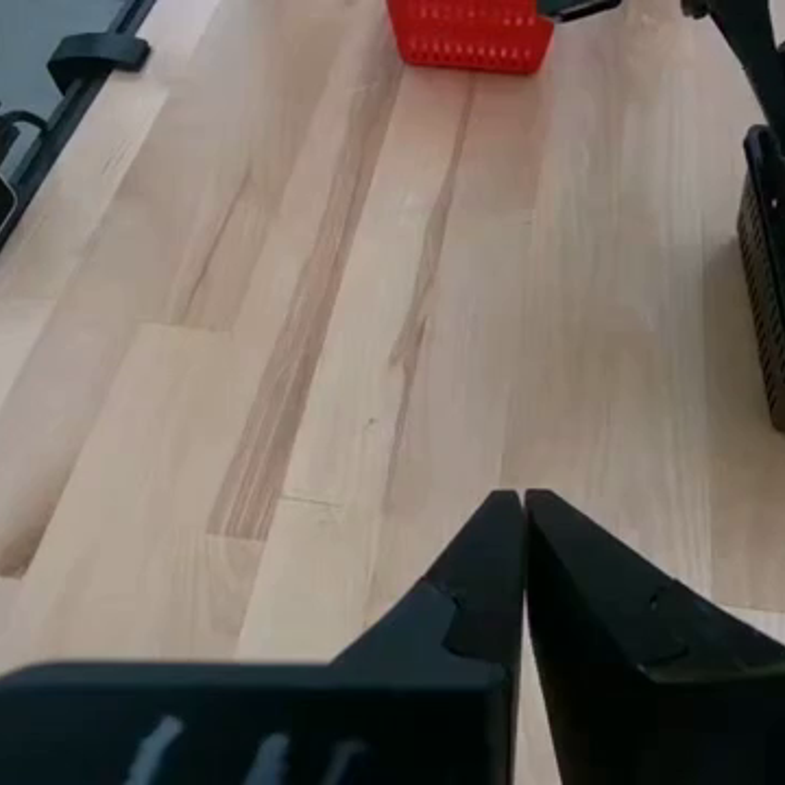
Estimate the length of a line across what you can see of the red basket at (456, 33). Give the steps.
Real size: about 9.3 cm
Edge pixels: (395, 37), (550, 37)
Size in the image = 550 - 395 = 155 px
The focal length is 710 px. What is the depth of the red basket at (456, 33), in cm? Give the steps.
Depth = focal length * real size / size in the image = 710 * 9.3 / 155 = 42.6 cm
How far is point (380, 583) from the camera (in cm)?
28.5
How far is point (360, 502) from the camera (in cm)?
30.2
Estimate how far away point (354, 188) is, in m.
0.394
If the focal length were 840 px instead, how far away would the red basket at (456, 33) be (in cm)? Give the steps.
Depth = focal length * real size / size in the image = 840 * 9.3 / 155 = 50.4 cm
